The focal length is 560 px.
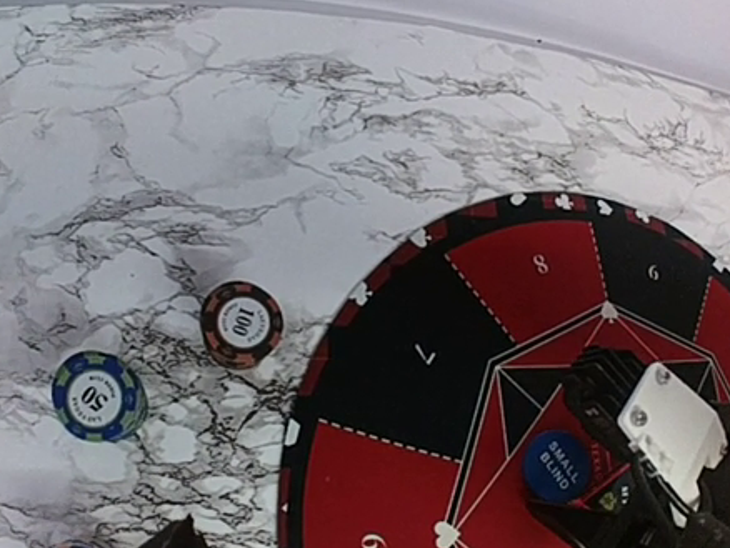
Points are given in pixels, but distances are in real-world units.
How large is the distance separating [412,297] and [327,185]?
0.10 meters

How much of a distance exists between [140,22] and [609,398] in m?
0.42

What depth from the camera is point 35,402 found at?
10.90 inches

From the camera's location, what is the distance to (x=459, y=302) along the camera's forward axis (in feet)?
1.19

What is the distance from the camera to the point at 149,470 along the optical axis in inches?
11.02

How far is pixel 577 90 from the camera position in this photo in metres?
0.49

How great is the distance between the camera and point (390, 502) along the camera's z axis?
11.86 inches

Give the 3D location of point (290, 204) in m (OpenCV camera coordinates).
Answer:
(-0.049, -0.045, 0.365)

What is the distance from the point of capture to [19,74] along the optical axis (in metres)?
0.35

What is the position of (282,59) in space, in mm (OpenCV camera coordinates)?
(-67, -166, 414)

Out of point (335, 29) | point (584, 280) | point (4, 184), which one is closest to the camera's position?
point (4, 184)

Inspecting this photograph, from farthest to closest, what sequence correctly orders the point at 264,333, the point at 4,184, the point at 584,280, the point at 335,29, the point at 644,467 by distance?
1. the point at 335,29
2. the point at 584,280
3. the point at 4,184
4. the point at 264,333
5. the point at 644,467

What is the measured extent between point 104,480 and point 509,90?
425mm

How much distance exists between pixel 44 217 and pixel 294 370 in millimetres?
187

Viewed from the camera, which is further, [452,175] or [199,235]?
[452,175]

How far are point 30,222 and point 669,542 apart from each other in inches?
15.64

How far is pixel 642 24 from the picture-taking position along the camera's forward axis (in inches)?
19.49

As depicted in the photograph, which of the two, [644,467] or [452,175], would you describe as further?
[452,175]

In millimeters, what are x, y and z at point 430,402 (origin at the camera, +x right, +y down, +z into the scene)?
(39, 77, 331)

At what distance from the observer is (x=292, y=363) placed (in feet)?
1.06

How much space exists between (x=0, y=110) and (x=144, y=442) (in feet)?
0.84

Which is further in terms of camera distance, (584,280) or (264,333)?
(584,280)

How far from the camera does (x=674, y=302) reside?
1.347 feet
